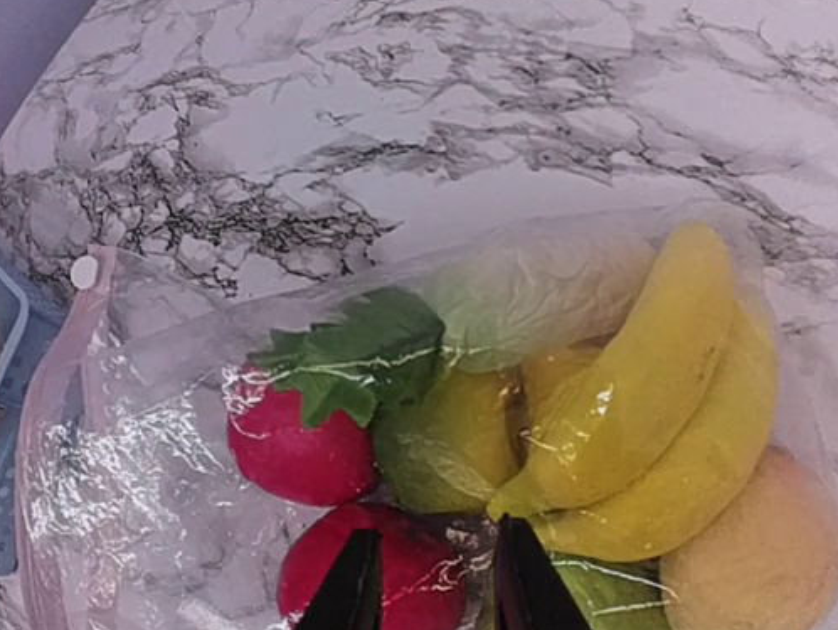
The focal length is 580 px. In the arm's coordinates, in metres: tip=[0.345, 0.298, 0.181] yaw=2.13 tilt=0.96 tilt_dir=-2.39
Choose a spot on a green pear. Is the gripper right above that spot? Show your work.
Green pear: pixel (446, 443)
Where the gripper would land: (525, 533)
Gap right in the picture ≈ -0.021 m
Gap up in the picture ≈ 0.034 m
Picture right, in the arm's axes = (cos(yaw), sin(yaw)) = (cos(2.13), sin(2.13)) = (-0.531, 0.848)
Picture up, in the arm's axes = (-sin(yaw), cos(yaw)) = (-0.848, -0.531)
Move = gap right · picture right + gap up · picture up = -0.021 · (-0.531, 0.848) + 0.034 · (-0.848, -0.531) = (-0.018, -0.036) m
New position = tip + move = (0.345, 0.298) + (-0.018, -0.036) = (0.327, 0.262) m
Distance to move = √((-0.018)² + (-0.036)²) = 0.040 m
Lined up (within 0.02 m)? 0.040 ≥ 0.02, so no
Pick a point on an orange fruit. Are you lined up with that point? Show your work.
Orange fruit: pixel (756, 563)
Where the gripper would land: (525, 533)
Gap right in the picture ≈ 0.084 m
Gap up in the picture ≈ -0.018 m
Picture right, in the arm's axes = (cos(yaw), sin(yaw)) = (cos(2.13), sin(2.13)) = (-0.531, 0.848)
Picture up, in the arm's axes = (-sin(yaw), cos(yaw)) = (-0.848, -0.531)
Move = gap right · picture right + gap up · picture up = 0.084 · (-0.531, 0.848) + (-0.018) · (-0.848, -0.531) = (-0.029, 0.081) m
New position = tip + move = (0.345, 0.298) + (-0.029, 0.081) = (0.316, 0.379) m
Distance to move = √((-0.029)² + 0.081²) = 0.086 m
Lined up (within 0.02 m)? 0.086 ≥ 0.02, so no
